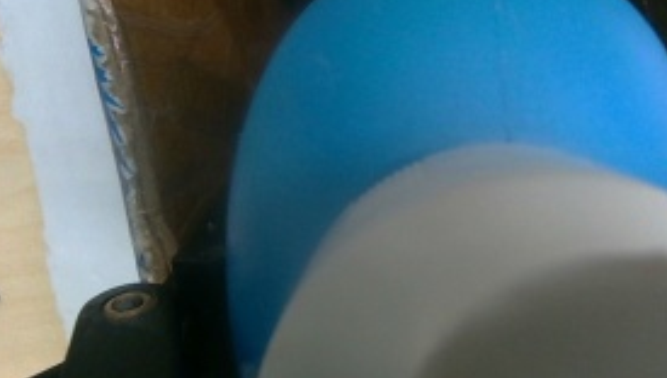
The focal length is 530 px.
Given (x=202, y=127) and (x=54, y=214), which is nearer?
(x=202, y=127)

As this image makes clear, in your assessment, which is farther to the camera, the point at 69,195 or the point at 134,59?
the point at 69,195

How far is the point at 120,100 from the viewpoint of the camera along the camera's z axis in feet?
0.268

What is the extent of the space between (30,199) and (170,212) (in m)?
0.235

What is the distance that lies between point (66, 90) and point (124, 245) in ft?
0.261

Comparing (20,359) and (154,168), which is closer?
(154,168)

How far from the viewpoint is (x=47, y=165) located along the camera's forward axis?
0.864 feet

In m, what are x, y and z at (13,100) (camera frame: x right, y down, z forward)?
(-0.151, -0.042, 0.257)

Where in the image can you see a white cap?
[561, 301]

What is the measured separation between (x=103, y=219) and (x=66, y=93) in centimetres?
6.3

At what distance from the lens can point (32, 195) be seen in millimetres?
281

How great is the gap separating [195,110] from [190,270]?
0.035 meters

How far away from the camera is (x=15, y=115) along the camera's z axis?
0.847 ft

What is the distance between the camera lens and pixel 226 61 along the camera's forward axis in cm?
12.6

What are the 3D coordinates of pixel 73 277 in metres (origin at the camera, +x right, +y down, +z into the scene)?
(-0.131, 0.045, 0.278)

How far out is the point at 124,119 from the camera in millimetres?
82

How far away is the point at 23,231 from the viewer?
287mm

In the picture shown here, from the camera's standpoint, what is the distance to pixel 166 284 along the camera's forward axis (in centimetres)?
8.6
